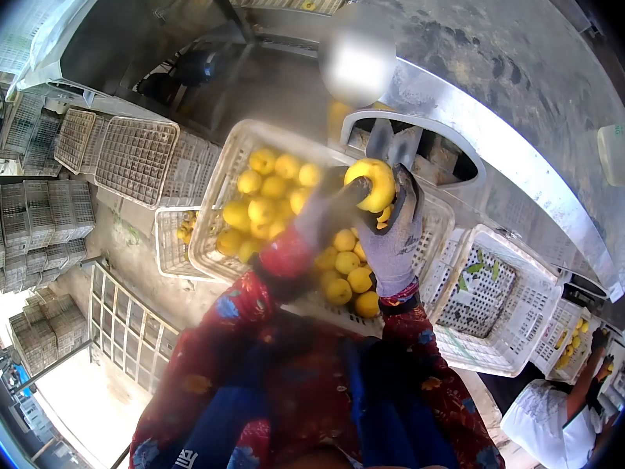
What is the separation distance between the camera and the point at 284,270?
0.317 m

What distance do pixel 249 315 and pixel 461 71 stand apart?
38.6cm

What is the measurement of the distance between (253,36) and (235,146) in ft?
2.924

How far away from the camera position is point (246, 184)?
1.862ft

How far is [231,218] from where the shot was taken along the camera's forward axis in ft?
1.932

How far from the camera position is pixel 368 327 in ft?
1.811

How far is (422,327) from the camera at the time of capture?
0.318 meters

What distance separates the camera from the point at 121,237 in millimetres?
1689

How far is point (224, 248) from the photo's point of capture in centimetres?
61.4

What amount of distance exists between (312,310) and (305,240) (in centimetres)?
28.0

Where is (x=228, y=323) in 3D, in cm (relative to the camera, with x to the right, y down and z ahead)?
(-11.7, 12.4, 30.5)

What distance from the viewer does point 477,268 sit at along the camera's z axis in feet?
2.451

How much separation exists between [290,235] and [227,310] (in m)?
0.139

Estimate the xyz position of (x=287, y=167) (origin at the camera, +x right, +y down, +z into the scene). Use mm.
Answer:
(-63, -169, 588)

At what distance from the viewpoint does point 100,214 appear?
1.681m

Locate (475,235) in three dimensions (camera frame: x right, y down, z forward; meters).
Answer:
(0.379, 0.001, 0.466)
